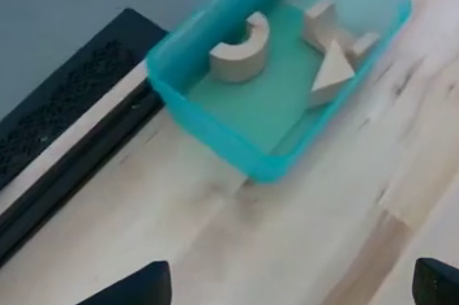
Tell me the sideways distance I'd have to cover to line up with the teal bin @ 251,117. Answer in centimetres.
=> left 1.3 centimetres
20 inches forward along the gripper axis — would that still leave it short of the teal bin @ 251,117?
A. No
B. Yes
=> A
